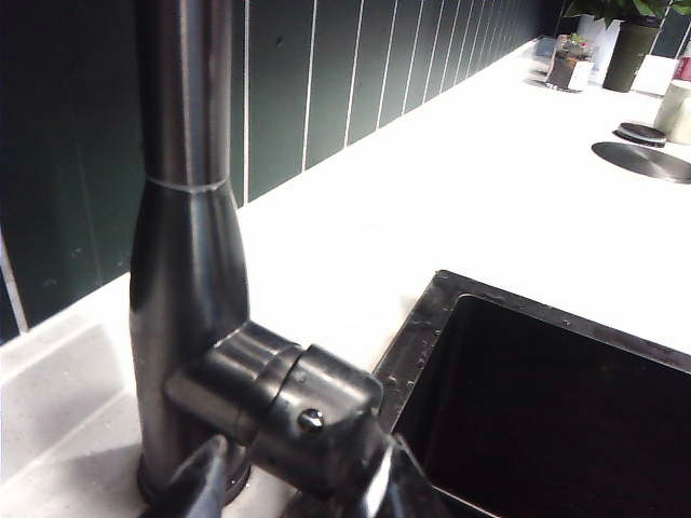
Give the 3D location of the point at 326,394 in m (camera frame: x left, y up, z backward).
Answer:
(0.009, -0.042, -0.153)

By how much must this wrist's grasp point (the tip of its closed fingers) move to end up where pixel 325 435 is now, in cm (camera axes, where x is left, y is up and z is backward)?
(-0.1, -1.4, -5.0)

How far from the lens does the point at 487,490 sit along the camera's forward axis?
434mm

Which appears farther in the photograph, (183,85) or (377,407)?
(377,407)

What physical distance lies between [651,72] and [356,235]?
1.406 meters

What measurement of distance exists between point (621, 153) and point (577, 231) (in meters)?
0.346

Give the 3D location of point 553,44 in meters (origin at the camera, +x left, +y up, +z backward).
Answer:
(-0.645, 0.701, -1.600)

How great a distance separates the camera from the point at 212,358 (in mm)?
161

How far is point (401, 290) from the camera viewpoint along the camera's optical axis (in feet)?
1.219

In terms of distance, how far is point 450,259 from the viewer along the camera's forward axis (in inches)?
16.57

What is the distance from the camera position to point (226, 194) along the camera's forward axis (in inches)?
5.98

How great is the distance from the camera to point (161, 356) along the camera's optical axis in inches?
6.44

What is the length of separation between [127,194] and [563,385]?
1.050 ft

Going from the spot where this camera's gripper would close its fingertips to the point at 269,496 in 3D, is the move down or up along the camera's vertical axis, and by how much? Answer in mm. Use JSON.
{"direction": "down", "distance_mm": 68}

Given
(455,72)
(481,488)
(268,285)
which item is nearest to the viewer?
(268,285)

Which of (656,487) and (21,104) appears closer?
(21,104)

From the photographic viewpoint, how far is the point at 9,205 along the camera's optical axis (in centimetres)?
18.4

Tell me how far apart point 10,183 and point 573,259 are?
0.422m

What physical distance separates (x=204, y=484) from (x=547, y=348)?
0.325 m

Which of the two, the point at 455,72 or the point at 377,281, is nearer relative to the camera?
the point at 377,281

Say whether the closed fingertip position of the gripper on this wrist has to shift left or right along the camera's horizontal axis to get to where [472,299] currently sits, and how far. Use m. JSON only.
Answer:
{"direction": "right", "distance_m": 0.098}

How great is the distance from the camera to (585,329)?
35.3 centimetres

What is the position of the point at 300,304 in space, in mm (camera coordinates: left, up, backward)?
(38, -31, -342)

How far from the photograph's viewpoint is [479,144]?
2.334 ft

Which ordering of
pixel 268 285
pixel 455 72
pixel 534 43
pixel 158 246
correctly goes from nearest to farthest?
1. pixel 158 246
2. pixel 268 285
3. pixel 455 72
4. pixel 534 43

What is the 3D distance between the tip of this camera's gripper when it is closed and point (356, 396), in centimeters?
5.9

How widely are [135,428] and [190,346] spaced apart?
10.7cm
